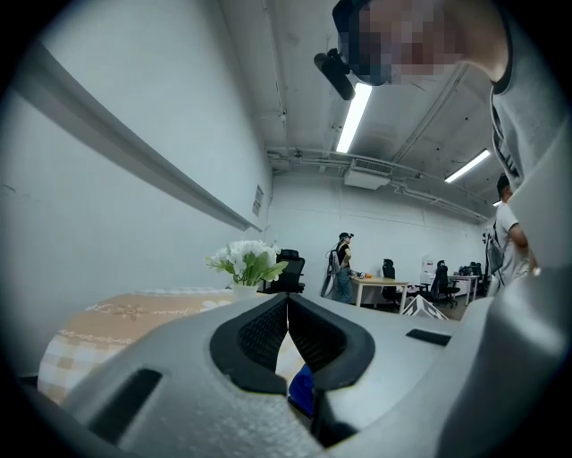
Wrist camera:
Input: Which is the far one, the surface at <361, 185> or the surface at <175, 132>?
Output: surface at <361, 185>
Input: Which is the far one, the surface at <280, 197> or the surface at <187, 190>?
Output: surface at <280, 197>
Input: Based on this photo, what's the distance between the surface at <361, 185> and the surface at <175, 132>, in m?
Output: 3.40
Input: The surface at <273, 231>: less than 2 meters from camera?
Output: no
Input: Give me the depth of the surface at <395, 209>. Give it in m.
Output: 2.92
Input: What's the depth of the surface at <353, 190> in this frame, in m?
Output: 3.11
